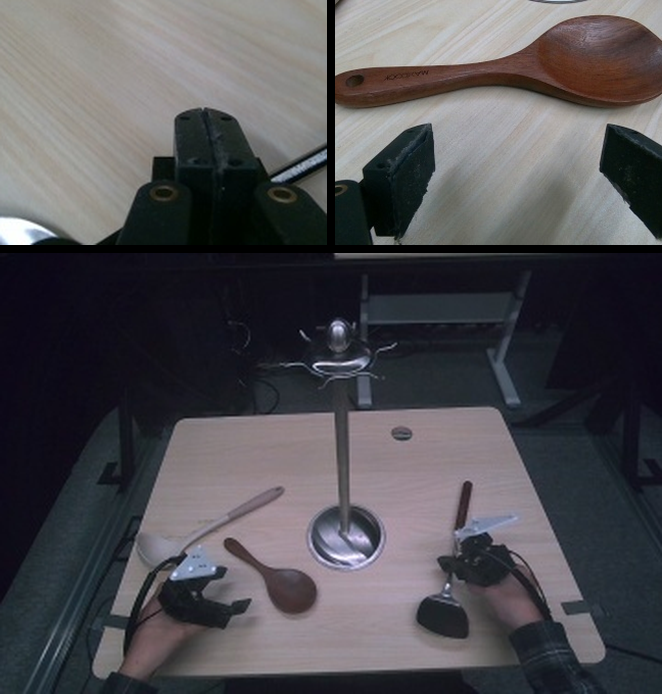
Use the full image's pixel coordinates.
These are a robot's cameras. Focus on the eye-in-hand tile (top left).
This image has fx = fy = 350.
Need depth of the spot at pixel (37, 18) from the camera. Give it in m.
0.154
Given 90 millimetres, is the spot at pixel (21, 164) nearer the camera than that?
No.
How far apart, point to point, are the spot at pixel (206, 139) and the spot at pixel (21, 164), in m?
0.079
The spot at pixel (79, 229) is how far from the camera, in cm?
12.0
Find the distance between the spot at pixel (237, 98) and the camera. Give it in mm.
131
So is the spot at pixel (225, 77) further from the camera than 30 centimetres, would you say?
No.
